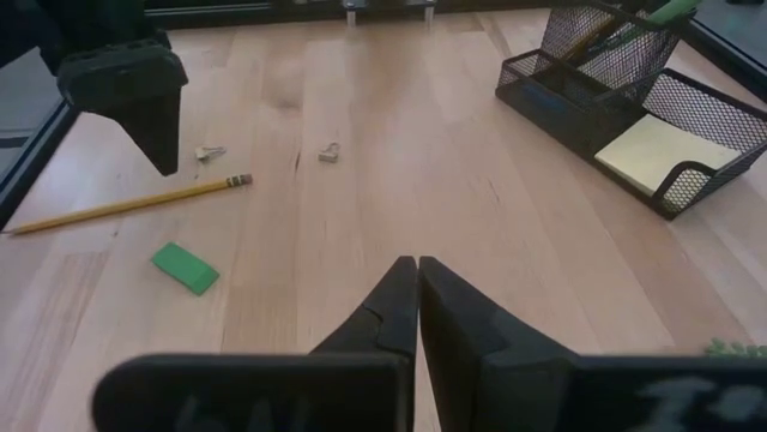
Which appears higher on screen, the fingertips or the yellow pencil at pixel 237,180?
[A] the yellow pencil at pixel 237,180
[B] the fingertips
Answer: A
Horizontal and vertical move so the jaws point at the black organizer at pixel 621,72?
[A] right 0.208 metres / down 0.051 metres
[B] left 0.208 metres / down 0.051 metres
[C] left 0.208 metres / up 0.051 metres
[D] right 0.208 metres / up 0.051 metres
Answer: D
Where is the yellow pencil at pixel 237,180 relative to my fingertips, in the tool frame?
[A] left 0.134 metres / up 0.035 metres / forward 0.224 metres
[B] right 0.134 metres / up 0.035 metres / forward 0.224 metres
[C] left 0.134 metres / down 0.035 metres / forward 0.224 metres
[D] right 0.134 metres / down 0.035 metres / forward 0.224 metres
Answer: C
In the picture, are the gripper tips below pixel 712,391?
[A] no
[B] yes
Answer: A
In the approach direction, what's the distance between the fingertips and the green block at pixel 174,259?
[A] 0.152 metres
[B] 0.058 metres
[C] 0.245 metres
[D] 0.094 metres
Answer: A
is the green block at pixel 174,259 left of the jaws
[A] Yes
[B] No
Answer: A
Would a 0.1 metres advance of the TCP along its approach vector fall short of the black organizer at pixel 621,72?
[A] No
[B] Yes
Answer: B
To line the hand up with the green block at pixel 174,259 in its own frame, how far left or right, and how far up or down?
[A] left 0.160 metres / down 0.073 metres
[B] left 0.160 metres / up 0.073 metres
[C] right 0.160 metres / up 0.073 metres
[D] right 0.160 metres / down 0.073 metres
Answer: A
